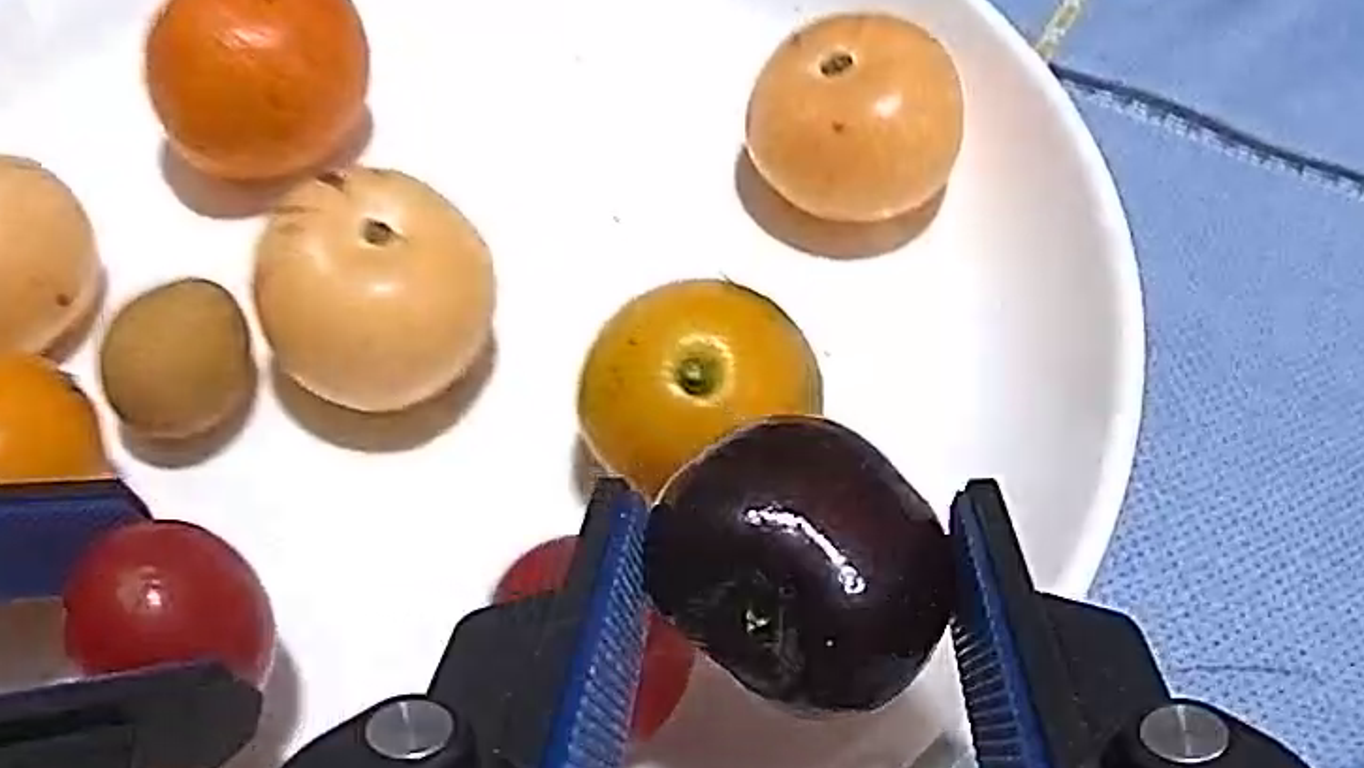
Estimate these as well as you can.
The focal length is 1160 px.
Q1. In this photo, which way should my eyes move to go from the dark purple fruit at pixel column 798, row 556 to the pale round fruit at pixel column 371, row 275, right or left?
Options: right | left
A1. left

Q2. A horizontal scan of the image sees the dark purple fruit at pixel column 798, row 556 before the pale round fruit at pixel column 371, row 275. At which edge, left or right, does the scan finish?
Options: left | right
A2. left

